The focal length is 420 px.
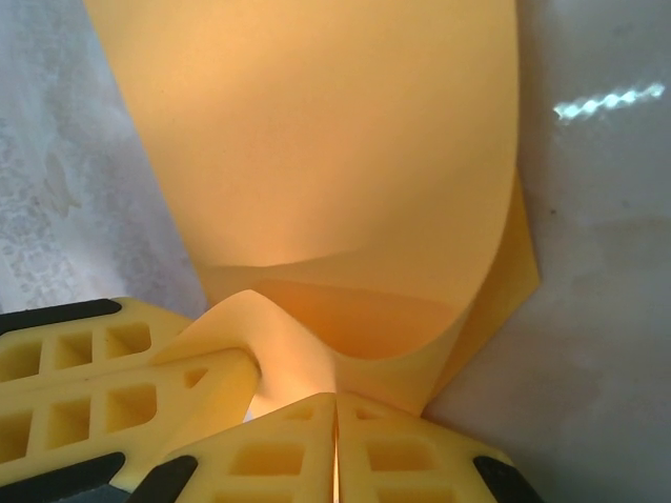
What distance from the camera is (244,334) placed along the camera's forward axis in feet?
0.338

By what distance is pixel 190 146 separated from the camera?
95 mm

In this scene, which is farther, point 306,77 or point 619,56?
point 306,77

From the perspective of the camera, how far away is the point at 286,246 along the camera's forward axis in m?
0.086

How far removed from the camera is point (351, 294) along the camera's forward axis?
7.7 centimetres

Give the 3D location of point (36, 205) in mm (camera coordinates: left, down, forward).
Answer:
(158, -24, 216)

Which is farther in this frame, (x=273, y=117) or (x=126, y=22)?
(x=126, y=22)

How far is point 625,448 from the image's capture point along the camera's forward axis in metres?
0.052

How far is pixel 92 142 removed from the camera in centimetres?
13.5

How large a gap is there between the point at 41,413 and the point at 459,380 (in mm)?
82

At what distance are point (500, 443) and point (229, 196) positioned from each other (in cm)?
7.1

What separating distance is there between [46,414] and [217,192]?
0.189 feet

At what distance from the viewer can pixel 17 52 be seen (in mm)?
152

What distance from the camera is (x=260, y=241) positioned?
0.299 feet

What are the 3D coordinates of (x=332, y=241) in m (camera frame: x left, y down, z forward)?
(0.000, -0.002, 0.076)

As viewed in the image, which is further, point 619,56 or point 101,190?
point 101,190

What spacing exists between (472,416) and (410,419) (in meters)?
0.012

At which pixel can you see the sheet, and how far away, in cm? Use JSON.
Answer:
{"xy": [336, 136], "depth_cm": 6.7}
